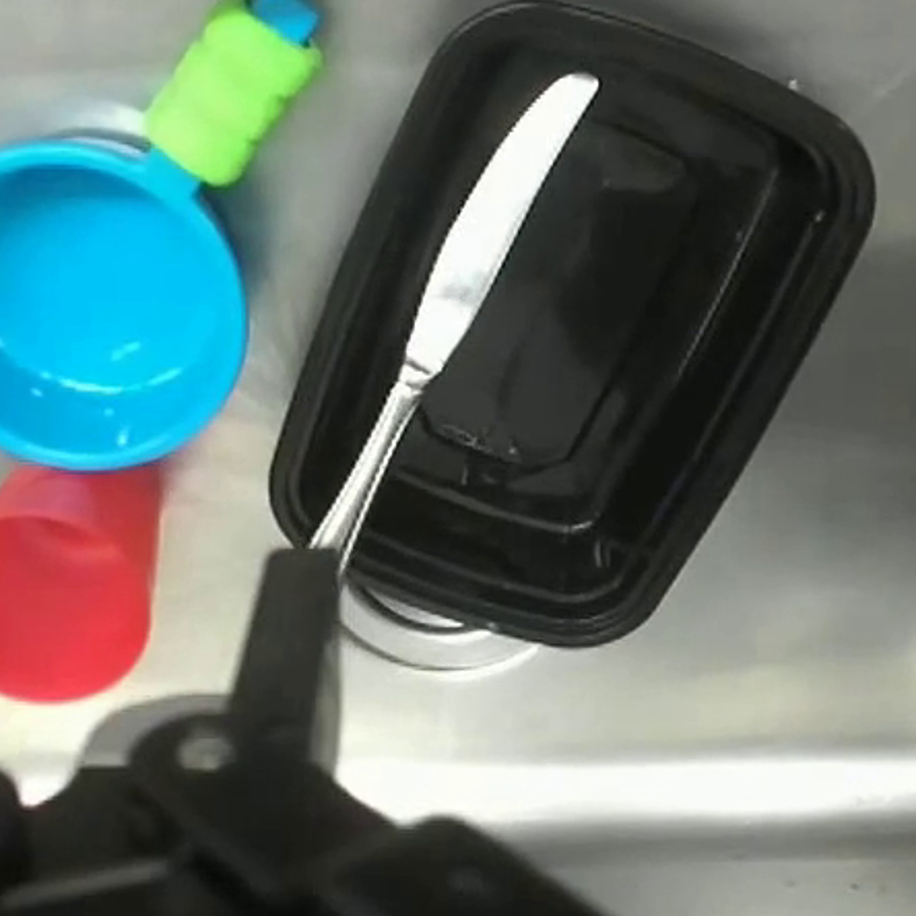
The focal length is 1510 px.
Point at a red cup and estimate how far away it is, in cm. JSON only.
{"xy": [36, 595], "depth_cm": 53.9}
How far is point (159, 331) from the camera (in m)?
0.55
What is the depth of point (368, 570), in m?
0.55
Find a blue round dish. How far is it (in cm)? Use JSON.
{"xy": [73, 320], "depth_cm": 54.8}
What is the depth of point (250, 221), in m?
0.54
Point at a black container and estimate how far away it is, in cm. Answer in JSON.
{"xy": [595, 413], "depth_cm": 57.2}
